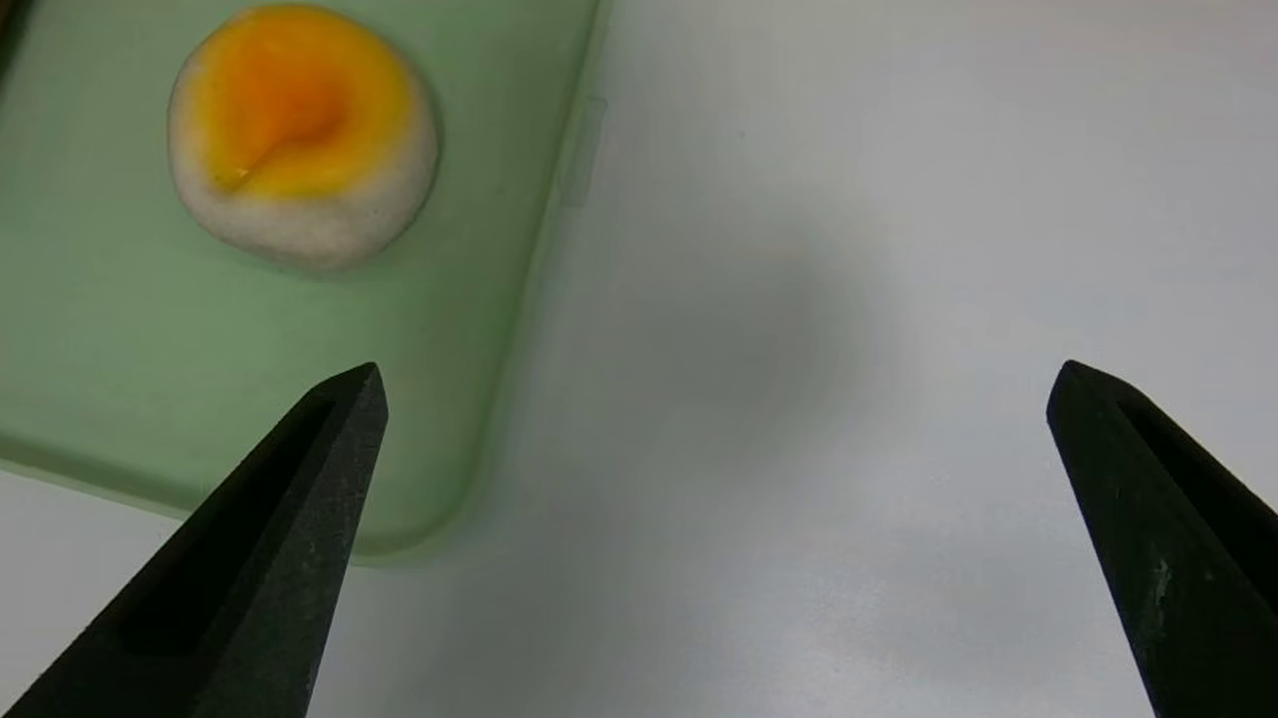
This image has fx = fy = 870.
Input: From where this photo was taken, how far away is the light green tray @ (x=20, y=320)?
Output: Approximately 24.9 centimetres
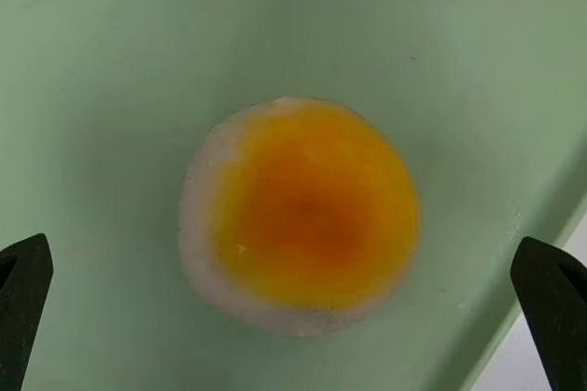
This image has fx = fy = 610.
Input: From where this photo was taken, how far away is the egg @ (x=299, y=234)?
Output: Approximately 15.7 centimetres
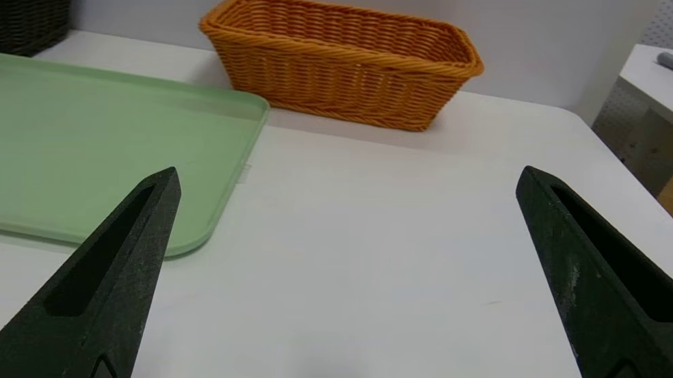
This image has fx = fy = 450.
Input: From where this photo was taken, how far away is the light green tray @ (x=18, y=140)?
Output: Approximately 37.9 centimetres
